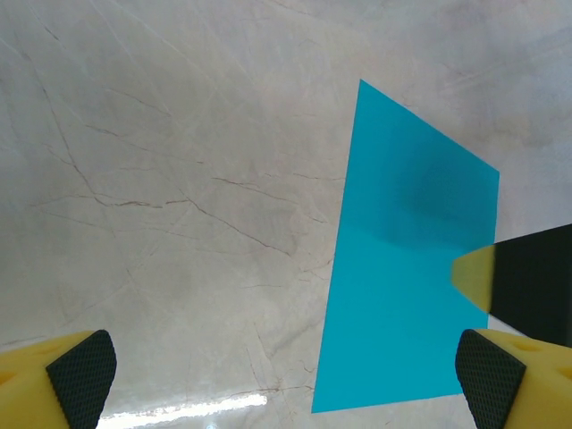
Quick check: fingertips to the sheet at (402, 269), along the approach axis, how far, in centimetres? Answer in JSON.
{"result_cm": 12.8}
gripper to the sheet at (402, 269): go left or go right? Answer in JSON.
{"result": "right"}
